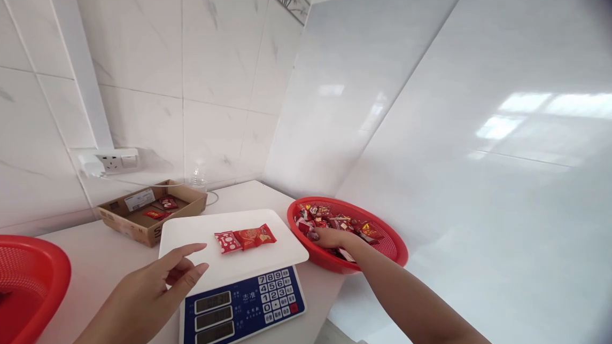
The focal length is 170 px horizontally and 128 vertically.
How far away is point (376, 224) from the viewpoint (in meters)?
0.622

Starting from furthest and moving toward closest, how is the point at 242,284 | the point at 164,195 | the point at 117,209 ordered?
the point at 164,195 > the point at 117,209 > the point at 242,284

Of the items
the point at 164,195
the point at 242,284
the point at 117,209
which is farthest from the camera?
the point at 164,195

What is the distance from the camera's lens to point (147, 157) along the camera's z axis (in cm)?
40.3

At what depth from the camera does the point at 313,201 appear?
638 millimetres

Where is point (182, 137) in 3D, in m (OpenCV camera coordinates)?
(-0.386, -0.144, 0.463)

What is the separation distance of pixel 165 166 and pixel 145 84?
0.292m

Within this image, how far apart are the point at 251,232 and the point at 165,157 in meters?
0.405

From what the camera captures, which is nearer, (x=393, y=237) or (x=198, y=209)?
(x=198, y=209)

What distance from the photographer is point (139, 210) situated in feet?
1.355

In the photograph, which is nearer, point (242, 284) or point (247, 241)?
point (242, 284)

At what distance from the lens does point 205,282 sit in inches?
9.55

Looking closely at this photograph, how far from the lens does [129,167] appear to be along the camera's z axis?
358 millimetres

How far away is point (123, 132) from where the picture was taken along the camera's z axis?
1.102 feet

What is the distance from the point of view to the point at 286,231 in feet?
1.420

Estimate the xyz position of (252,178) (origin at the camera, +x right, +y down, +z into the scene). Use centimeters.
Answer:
(-29.3, 4.6, 87.2)

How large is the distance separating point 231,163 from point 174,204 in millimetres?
315

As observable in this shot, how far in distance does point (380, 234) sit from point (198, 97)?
0.787m

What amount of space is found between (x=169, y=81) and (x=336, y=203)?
701 mm

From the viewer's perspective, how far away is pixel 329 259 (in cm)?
41.7

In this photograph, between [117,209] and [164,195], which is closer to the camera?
[117,209]

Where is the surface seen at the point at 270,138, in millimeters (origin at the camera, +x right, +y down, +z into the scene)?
(-184, -225, 835)

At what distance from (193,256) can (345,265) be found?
0.347 metres
